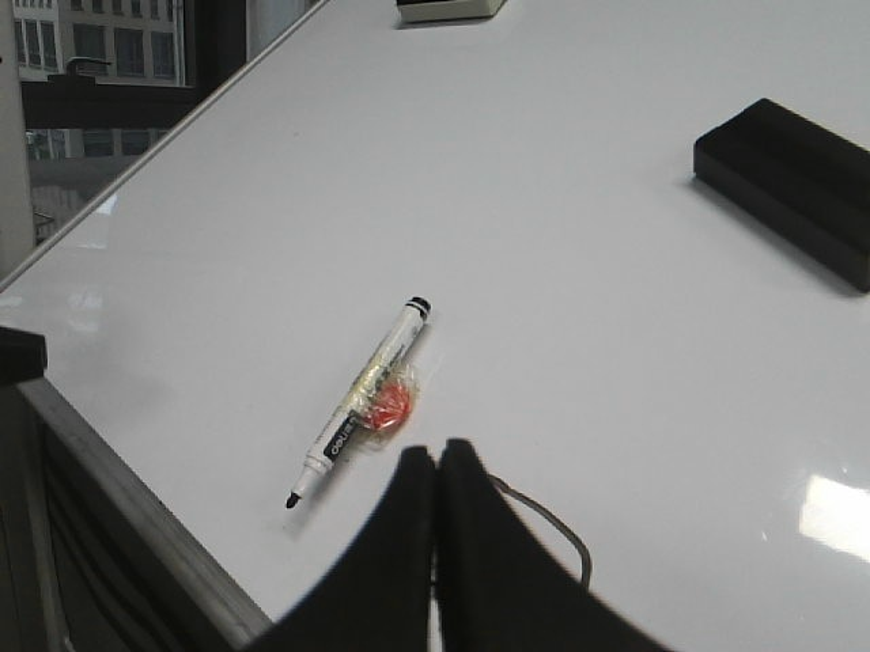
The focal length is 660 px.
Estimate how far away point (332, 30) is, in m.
0.747
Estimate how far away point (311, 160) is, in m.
0.585
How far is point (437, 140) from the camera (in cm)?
53.3
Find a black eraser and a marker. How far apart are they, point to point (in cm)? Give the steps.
Black eraser: pixel (798, 177), depth ≈ 34.4 cm
Marker: pixel (328, 447), depth ≈ 35.0 cm
Difference across the image ≈ 28.0 cm
Depth difference = 35.0 − 34.4 = 0.6 cm
Distance = √(difference across the image² + depth difference²) = √(28.0² + 0.6²) = 28.0 cm
